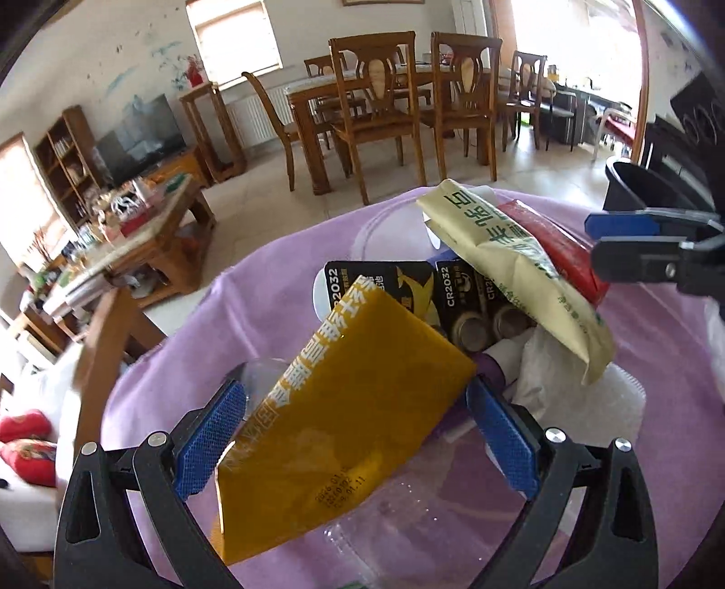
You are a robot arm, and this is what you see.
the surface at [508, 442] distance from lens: 7.2cm
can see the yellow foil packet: Yep
